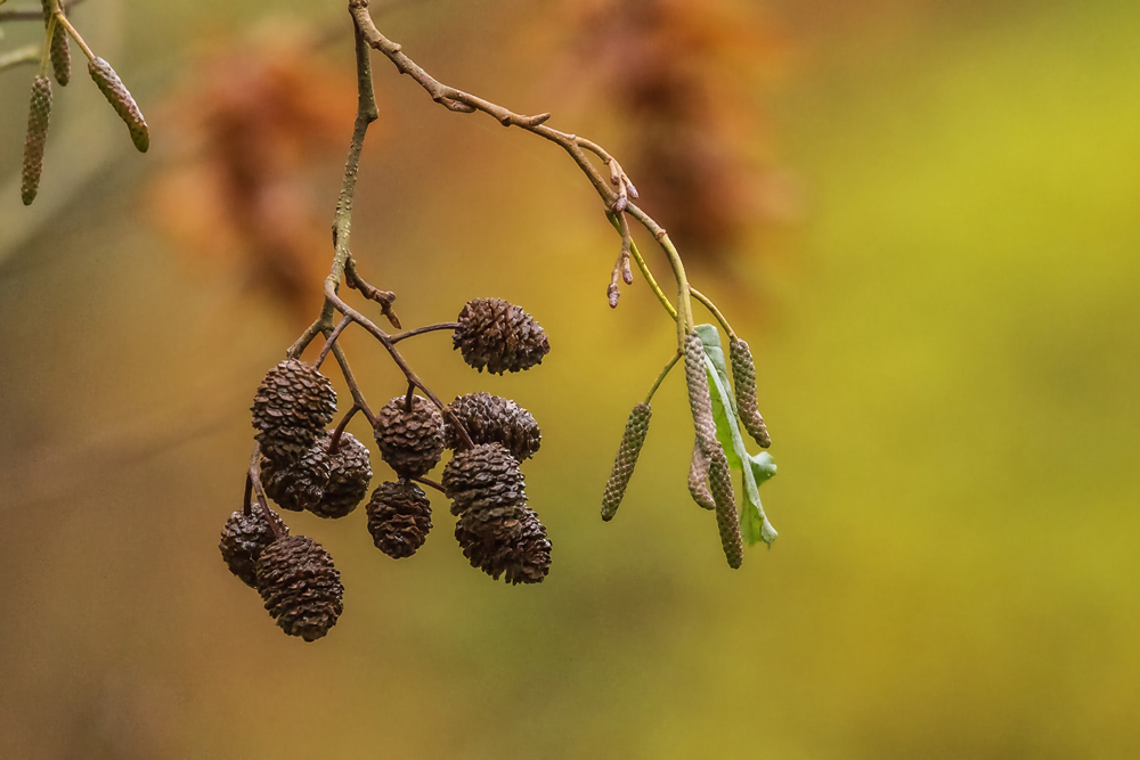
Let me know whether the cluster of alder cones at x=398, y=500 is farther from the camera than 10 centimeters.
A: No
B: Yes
B
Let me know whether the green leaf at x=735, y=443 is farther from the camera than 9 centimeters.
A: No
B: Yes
B
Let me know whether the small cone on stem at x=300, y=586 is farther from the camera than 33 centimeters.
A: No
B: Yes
A
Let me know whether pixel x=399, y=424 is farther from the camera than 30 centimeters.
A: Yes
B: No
B
